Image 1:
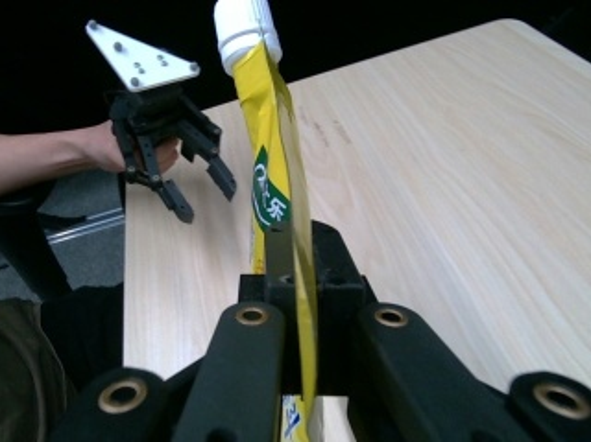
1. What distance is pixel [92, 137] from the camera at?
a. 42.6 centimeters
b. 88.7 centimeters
a
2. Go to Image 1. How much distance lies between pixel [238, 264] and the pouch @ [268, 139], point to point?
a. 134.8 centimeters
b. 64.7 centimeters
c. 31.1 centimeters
c
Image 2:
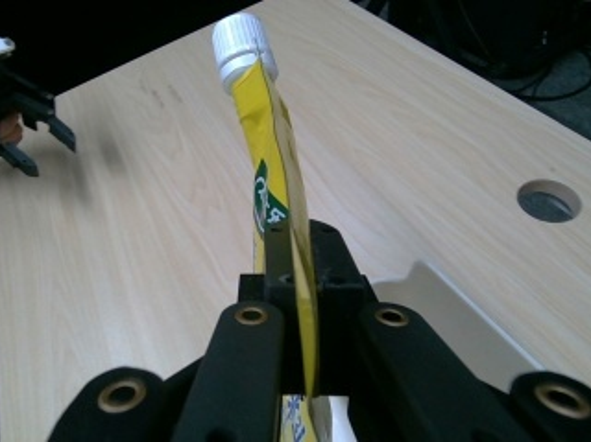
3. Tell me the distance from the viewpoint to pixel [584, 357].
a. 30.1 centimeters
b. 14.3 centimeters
a
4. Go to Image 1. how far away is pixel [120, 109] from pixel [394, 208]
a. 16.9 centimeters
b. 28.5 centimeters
b
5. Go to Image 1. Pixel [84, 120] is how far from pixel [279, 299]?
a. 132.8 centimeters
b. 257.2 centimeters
a
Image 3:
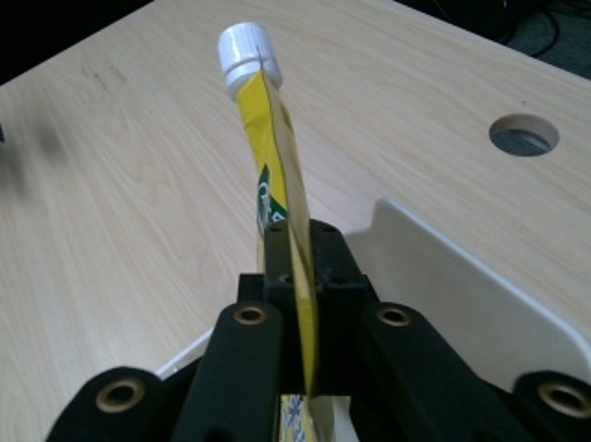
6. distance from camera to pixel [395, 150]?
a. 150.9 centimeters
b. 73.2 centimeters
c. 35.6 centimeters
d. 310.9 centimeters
c
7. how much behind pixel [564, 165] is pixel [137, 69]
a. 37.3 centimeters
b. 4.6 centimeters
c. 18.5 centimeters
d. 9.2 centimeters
c
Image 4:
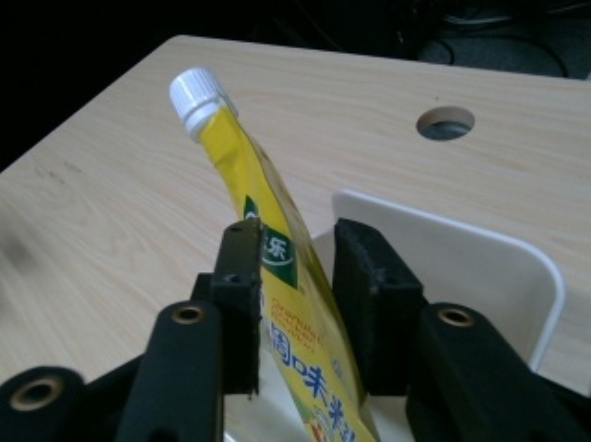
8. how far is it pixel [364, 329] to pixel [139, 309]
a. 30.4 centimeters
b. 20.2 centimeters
a
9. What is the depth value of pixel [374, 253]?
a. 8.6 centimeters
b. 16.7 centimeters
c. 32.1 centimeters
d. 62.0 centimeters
a
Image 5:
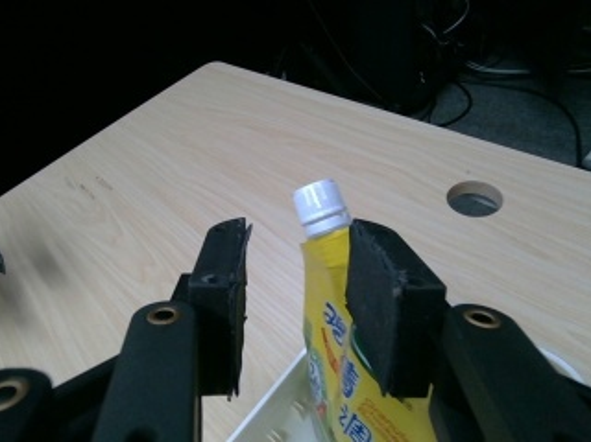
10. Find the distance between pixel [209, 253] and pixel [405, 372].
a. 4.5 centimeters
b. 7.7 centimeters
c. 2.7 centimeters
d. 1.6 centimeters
a
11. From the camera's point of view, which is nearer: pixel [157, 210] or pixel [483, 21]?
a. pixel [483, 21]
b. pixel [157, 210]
b
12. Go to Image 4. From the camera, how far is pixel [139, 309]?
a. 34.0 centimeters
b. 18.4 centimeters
a
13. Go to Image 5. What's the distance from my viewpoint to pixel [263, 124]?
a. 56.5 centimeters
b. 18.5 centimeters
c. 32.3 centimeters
a
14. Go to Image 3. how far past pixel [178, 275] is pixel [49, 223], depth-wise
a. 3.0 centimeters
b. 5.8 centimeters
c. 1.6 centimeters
b
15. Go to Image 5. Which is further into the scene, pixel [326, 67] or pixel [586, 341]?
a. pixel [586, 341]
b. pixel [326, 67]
b
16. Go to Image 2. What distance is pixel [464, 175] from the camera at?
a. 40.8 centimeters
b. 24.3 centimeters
a
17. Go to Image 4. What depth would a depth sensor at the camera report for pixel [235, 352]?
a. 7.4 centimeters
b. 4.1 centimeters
a
